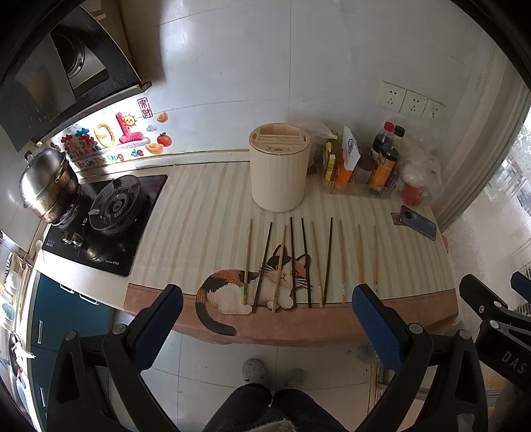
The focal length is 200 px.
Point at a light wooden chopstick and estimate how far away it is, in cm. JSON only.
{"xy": [246, 278], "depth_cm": 45.3}
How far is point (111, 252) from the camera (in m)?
0.480
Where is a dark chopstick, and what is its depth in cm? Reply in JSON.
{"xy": [257, 294], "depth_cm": 43.2}
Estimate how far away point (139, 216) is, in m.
0.551
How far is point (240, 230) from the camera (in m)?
0.526
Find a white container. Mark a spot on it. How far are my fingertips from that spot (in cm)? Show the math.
Where the fingertips would meet: at (268, 278), depth ≈ 13.1 cm
White container: at (279, 150), depth ≈ 40.5 cm
Ahead = object depth − fingertip depth = 40.5 − 13.1 = 27.4 cm
Right of the fingertips ≈ 2.3 cm
Down from the fingertips ≈ -19.0 cm
Straight-line distance = √(ahead² + right² + down²) = √(27.4² + 2.3² + (-19.0)²) = 33.4 cm
